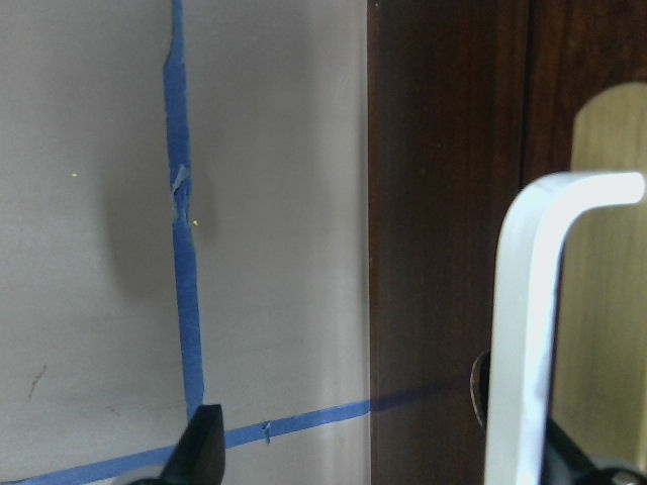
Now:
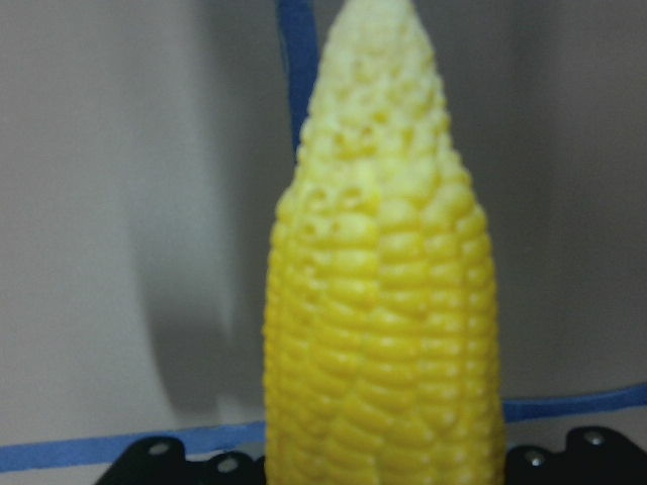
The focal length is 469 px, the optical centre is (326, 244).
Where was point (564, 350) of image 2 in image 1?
out of view
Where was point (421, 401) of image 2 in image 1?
out of view
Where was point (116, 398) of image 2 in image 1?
out of view
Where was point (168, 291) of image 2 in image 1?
out of view
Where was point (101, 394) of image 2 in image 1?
out of view
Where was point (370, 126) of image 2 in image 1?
out of view
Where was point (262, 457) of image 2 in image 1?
on the gripper
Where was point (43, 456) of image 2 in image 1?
out of view
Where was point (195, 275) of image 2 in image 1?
out of view
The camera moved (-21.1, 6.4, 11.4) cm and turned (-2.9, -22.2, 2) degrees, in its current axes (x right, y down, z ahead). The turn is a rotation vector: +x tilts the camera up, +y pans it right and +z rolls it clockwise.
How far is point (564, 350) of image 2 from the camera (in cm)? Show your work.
In image 1: out of view, so can't triangulate
Depth ≈ 15.1 cm
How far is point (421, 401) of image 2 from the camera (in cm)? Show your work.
In image 1: out of view, so can't triangulate
Depth ≈ 9.0 cm
